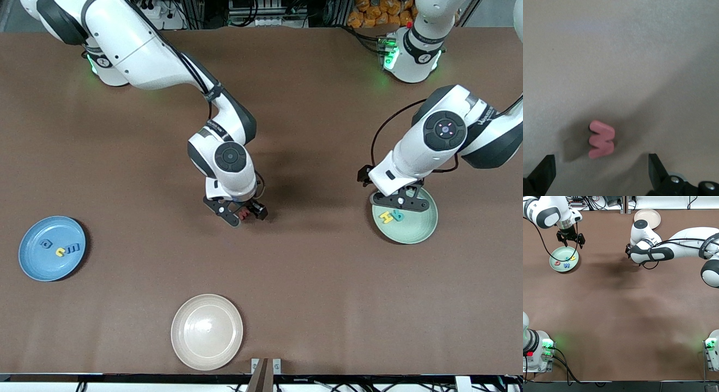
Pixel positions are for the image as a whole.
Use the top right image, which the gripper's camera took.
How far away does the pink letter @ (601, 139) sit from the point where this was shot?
14.8 centimeters.
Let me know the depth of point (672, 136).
15.7 centimeters.
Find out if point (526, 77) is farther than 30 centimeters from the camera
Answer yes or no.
No.
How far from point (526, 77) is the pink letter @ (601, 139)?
9.5 centimeters.
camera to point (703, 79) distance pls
15.1 centimeters.
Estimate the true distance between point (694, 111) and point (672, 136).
3.2 centimeters.
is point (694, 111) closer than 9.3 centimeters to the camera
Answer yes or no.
No.
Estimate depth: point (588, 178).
16.2 centimeters.
